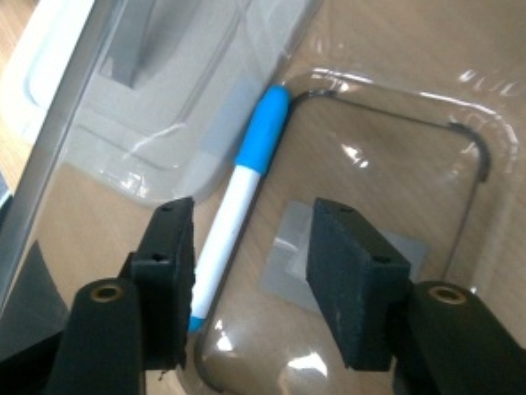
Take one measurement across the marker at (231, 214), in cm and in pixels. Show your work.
Real span ~ 13.6 cm
Edge pixels: (189, 329), (280, 87)
Apparent span = sqrt((280 - 189)**2 + (329 - 87)**2) = 259 px
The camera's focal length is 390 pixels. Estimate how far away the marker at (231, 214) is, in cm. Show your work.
Distance from the camera = focal length * real span / apparent span = 390 * 13.6 / 259 = 20.5 cm
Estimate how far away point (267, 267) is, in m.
0.21
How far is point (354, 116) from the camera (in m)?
0.21
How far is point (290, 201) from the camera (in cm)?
20.8
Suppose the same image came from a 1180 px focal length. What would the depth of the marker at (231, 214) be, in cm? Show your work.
Distance from the camera = focal length * real span / apparent span = 1180 * 13.6 / 259 = 62.0 cm
